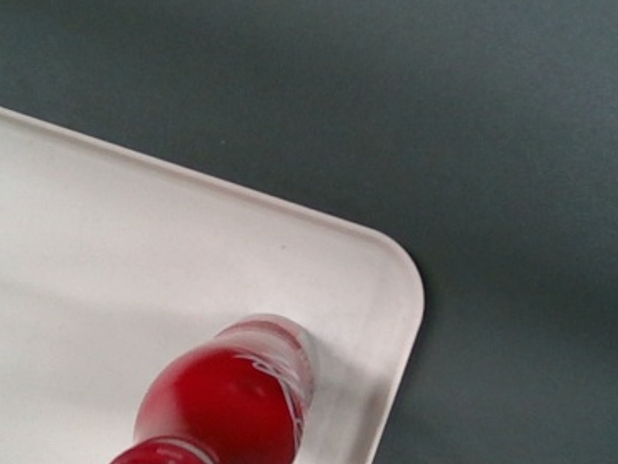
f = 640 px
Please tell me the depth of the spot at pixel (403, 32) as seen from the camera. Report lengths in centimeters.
About 31.9 centimeters
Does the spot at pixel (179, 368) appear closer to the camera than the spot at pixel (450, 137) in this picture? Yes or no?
Yes
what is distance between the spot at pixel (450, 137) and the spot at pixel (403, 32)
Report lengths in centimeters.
About 5.6 centimeters
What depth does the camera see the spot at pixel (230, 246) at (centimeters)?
About 31.6 centimeters
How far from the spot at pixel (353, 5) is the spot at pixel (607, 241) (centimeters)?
About 16.8 centimeters
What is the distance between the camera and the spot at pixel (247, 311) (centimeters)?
About 31.4 centimeters
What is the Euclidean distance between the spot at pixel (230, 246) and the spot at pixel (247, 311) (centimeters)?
About 3.3 centimeters
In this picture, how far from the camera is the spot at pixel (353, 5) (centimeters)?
About 32.1 centimeters
